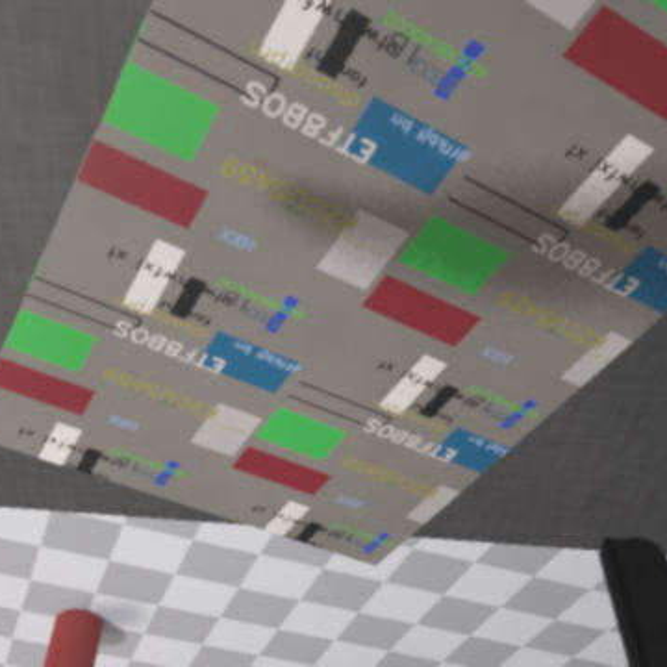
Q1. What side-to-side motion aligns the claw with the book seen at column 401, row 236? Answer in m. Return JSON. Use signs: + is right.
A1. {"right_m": 0.028}

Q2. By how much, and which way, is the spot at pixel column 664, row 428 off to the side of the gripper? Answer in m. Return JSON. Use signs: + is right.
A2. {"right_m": 0.135}

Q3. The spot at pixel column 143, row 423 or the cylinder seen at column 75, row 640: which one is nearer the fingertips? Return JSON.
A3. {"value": "spot at pixel column 143, row 423"}

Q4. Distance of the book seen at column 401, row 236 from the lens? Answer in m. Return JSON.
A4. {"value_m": 0.223}

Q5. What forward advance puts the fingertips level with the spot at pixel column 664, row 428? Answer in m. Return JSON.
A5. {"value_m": 0.133}

